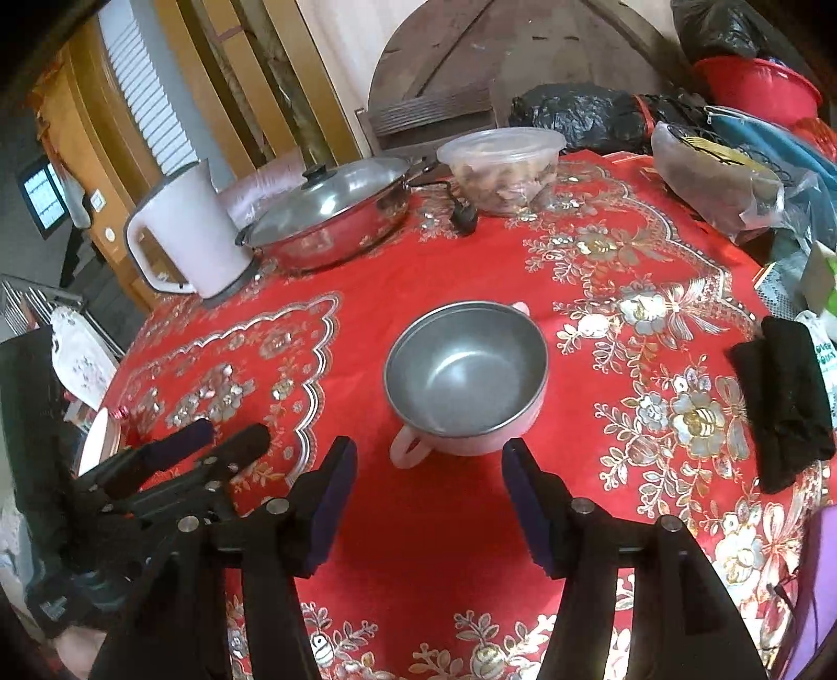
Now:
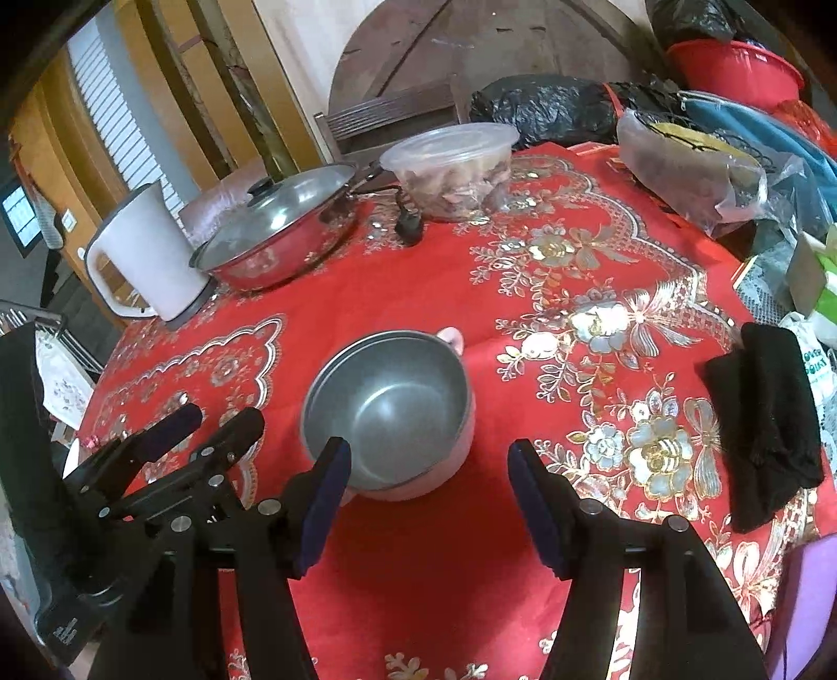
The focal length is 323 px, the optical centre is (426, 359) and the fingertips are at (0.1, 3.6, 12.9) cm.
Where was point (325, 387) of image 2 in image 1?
[403, 351]
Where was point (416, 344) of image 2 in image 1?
[491, 315]
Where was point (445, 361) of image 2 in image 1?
[521, 330]
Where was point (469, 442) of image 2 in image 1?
[542, 401]
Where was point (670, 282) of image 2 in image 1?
[700, 279]
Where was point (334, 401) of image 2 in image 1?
[410, 364]
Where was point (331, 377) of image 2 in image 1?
[409, 342]
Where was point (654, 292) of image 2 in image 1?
[687, 287]
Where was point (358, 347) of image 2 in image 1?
[436, 315]
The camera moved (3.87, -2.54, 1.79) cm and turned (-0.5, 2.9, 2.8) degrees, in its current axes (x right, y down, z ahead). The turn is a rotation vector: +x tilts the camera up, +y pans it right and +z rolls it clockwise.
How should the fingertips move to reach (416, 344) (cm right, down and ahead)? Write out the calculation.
In image 1: (491, 315)
Lens distortion: small
Without the rotation = (491, 315) rotated by (0.5, -2.9, -2.8) degrees = (472, 310)
Parallax in x = 472 - 416 = 56 px
Pixels from centre = 472 - 426 = 46 px
Depth = (focal length · move right - pixels from centre · move ahead) / parallax = (323 · 3.87 - 46 · 1.79) / 56 = (1250.01 - 82.34) / 56 = 1167.67 / 56 = 20.9 cm
Right of the camera = (x - centre x) · depth / focal length = (416 - 426) · 20.9 / 323 = -0.6 cm
Down from the camera = (y - centre y) · depth / focal length = (344 - 359) · 20.9 / 323 = -1.0 cm
From the fingertips = (right, down, depth) - fingertips = (-0.6, -1.0, 20.9) - (0.1, 3.6, 12.9) = (-0.7, -4.6, 8.0) cm
Would the fingertips close on that exact spot? no
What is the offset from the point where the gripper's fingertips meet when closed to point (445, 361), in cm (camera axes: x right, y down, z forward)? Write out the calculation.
In image 1: (521, 330)
Lens distortion: small
Without the rotation = (521, 330) rotated by (0.5, -2.9, -2.8) degrees = (502, 323)
Parallax in x = 502 - 445 = 57 px
Pixels from centre = 502 - 426 = 76 px
Depth = (focal length · move right - pixels from centre · move ahead) / parallax = (323 · 3.87 - 76 · 1.79) / 57 = (1250.01 - 136.04) / 57 = 1113.97 / 57 = 19.5 cm
Right of the camera = (x - centre x) · depth / focal length = (445 - 426) · 19.5 / 323 = 1.1 cm
Down from the camera = (y - centre y) · depth / focal length = (361 - 359) · 19.5 / 323 = 0.1 cm
From the fingertips = (right, down, depth) - fingertips = (1.1, 0.1, 19.5) - (0.1, 3.6, 12.9) = (1.0, -3.5, 6.6) cm
Would the fingertips close on that exact spot? no
